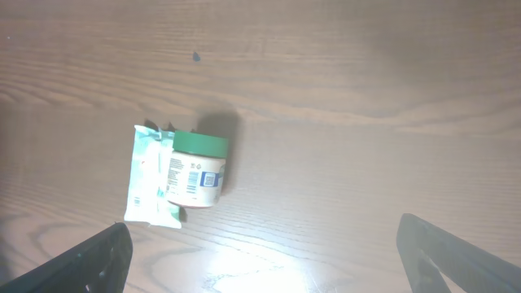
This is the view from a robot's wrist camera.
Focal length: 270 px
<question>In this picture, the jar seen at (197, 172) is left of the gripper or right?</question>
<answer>left</answer>
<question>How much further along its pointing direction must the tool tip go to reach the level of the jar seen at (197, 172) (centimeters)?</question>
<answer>18.2</answer>
